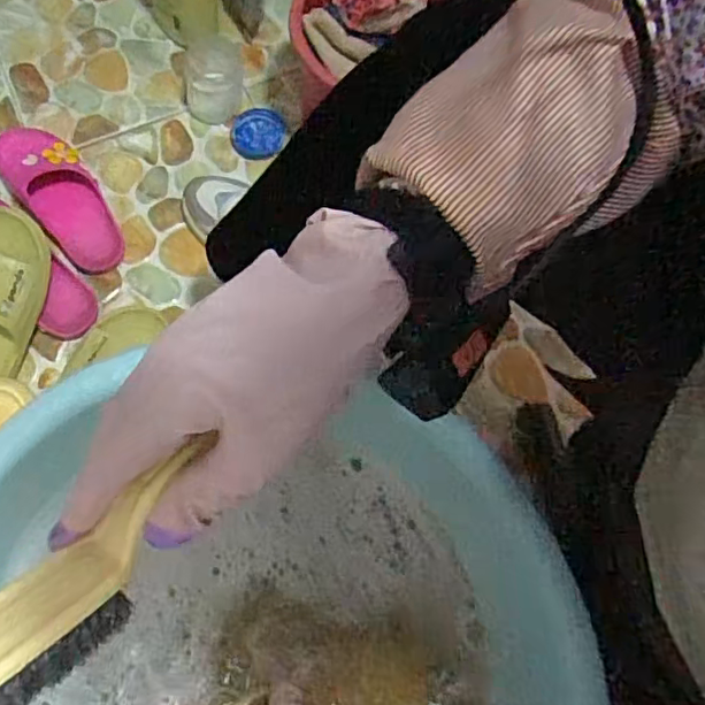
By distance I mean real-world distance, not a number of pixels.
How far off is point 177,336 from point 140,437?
4.6 cm

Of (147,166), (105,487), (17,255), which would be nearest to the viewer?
(105,487)

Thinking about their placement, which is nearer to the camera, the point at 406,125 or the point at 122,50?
the point at 406,125

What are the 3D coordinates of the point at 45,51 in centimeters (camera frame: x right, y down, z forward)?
(-42.4, -41.8, 82.5)

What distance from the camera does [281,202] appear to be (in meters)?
0.549

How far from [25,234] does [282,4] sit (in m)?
0.483

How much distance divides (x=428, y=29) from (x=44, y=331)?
21.62 inches

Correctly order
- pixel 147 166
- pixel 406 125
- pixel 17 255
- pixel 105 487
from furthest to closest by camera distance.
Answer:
pixel 147 166, pixel 17 255, pixel 406 125, pixel 105 487

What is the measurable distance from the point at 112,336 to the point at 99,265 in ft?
0.351

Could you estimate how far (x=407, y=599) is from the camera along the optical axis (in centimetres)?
54.3

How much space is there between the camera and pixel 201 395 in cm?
26.2

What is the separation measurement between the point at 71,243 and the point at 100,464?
561 mm

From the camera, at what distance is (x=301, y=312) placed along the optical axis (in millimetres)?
278

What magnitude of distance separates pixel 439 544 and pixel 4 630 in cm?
35.5

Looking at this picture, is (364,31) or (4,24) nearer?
(364,31)

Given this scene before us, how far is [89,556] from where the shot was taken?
0.950 ft

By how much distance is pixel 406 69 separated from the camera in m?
0.439

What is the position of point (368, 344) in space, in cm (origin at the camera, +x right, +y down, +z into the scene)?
(0.4, -0.5, 28.2)

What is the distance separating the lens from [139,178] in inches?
32.08

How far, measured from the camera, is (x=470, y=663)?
1.755 ft

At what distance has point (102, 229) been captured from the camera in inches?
30.29

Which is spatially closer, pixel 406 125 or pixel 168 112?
pixel 406 125

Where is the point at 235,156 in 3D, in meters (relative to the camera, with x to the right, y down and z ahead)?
(-0.157, -0.260, 0.846)
